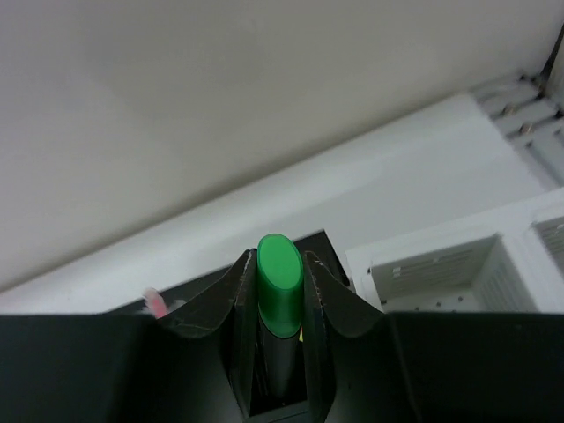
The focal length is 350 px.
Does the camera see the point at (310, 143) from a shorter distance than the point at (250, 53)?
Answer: No.
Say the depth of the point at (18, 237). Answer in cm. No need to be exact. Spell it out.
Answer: Thirty-nine centimetres.
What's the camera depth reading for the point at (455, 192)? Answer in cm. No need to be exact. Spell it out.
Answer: Thirty-three centimetres.
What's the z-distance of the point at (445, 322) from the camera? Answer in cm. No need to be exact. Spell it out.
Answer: Three centimetres.
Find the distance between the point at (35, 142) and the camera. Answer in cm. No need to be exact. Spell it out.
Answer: Twenty-nine centimetres.
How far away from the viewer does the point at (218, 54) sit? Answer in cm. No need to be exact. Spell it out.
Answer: Twenty-seven centimetres.
